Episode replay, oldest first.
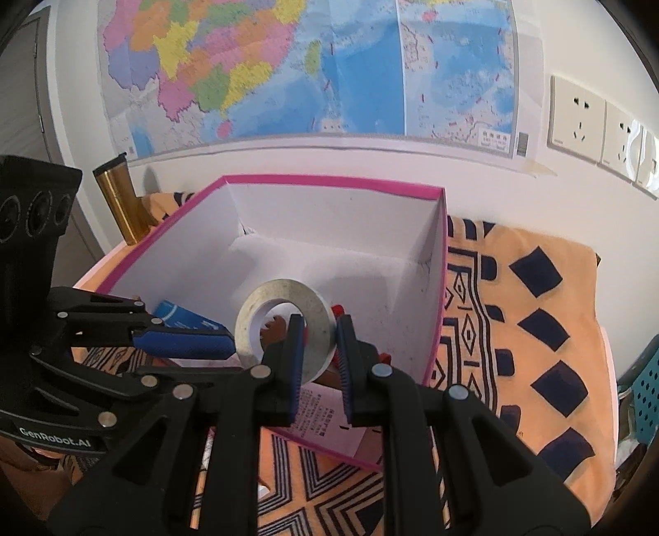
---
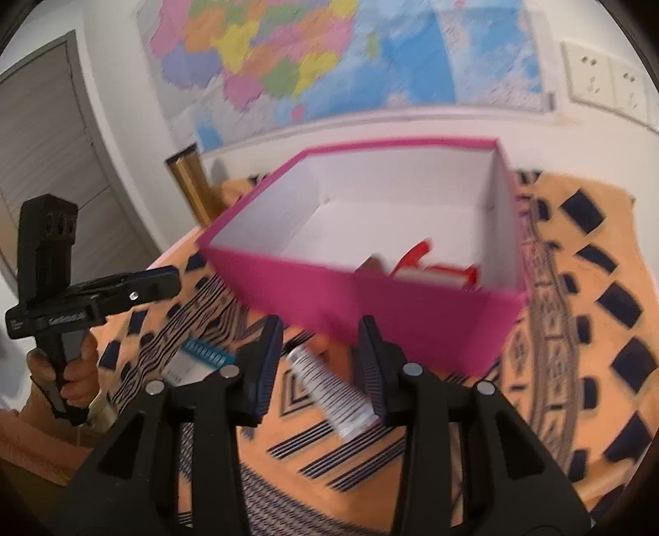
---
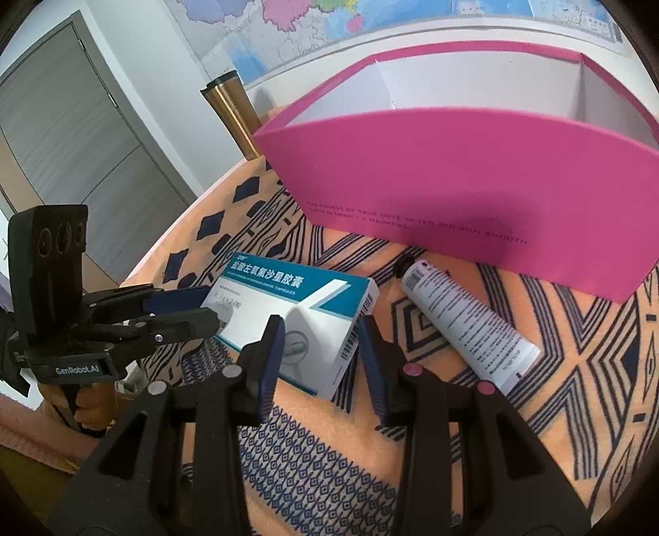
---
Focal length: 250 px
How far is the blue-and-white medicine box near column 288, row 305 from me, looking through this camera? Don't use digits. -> fourteen centimetres
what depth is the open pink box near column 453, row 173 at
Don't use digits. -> eleven centimetres
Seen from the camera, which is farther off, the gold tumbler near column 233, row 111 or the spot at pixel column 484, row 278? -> the gold tumbler near column 233, row 111
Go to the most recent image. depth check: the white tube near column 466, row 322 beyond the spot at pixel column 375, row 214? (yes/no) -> no
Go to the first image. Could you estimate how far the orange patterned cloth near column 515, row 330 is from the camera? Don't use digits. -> twenty-one centimetres
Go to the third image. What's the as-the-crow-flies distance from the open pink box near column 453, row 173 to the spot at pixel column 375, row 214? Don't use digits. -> seven centimetres
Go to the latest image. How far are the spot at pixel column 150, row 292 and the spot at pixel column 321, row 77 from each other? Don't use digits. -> forty-six centimetres
